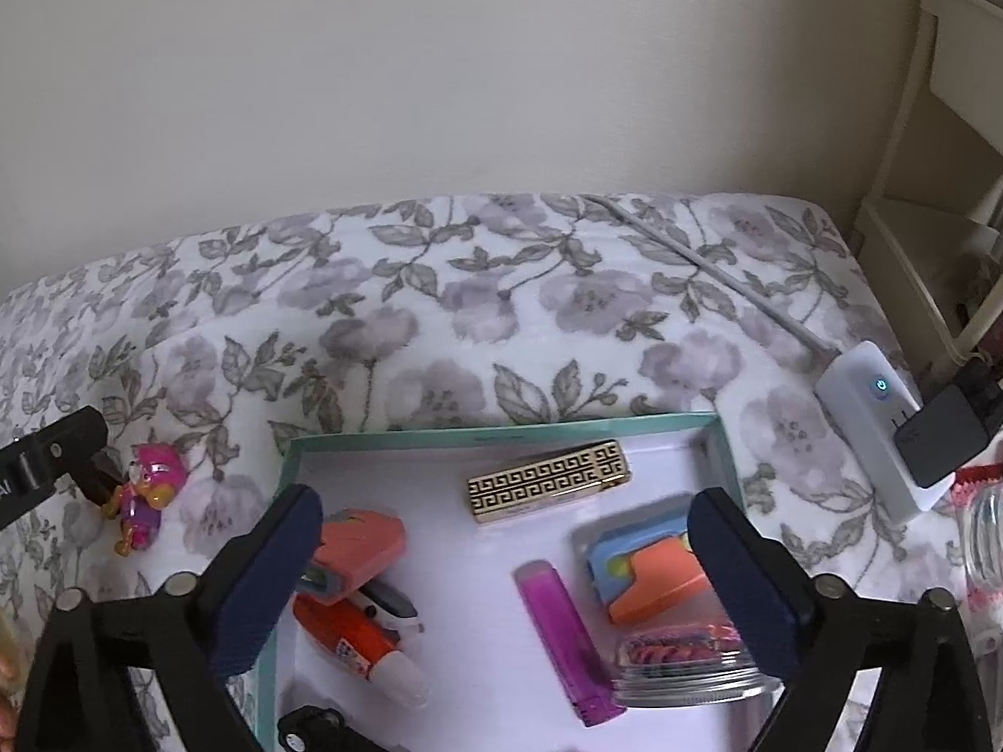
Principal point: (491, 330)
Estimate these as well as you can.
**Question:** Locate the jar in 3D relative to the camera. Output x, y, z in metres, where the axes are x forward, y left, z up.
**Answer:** 0.122, -0.063, -0.104

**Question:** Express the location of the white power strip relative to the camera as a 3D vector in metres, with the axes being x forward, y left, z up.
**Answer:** 0.195, -0.219, -0.041

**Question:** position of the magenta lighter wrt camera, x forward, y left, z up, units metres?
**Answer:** 0.177, -0.028, -0.125

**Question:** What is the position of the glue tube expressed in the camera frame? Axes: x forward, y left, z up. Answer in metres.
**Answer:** 0.154, 0.061, -0.115

